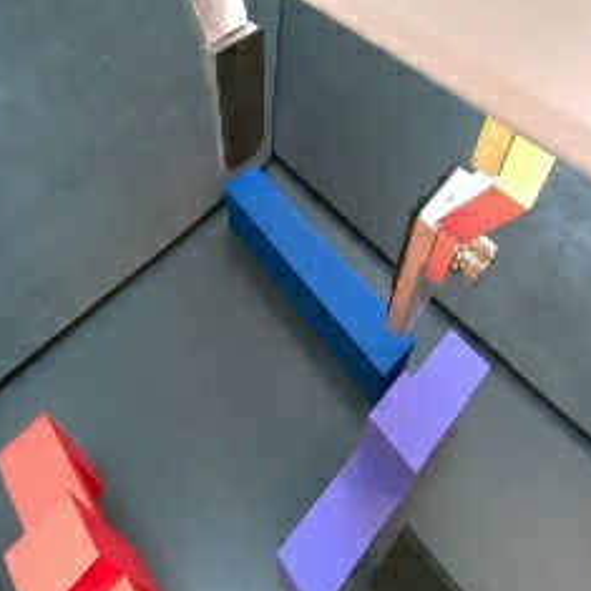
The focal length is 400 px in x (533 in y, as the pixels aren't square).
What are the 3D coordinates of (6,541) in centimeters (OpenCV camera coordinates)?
(-19.7, 12.6, 26.1)

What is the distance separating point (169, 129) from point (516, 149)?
1.122 feet

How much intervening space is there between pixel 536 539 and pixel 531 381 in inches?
3.51

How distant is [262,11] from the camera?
0.42 meters

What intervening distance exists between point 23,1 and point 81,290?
17.6 cm

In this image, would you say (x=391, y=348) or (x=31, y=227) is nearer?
(x=391, y=348)

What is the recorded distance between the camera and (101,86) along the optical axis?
1.110 feet

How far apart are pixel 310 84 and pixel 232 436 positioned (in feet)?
0.93

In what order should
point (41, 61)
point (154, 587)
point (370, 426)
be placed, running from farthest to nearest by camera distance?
point (41, 61) → point (154, 587) → point (370, 426)

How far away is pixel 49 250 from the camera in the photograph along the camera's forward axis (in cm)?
32.2

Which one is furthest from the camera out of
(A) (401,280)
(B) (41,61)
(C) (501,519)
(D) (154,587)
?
(B) (41,61)

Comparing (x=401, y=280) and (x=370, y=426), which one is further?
(x=370, y=426)

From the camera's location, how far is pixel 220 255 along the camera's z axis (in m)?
0.38

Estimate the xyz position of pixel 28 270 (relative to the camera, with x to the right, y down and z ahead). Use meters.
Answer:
(-0.217, -0.015, 0.315)

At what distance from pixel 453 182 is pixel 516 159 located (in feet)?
0.08

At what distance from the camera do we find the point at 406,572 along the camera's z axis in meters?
0.24

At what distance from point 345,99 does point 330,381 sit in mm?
216

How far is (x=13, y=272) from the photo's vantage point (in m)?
0.31

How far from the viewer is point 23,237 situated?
312 millimetres

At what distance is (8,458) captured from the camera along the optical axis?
0.720ft

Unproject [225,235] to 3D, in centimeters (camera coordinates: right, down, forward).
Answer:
(-7.0, -4.5, 39.4)

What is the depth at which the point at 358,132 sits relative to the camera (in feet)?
1.28

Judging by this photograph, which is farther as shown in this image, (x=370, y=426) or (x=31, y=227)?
(x=31, y=227)
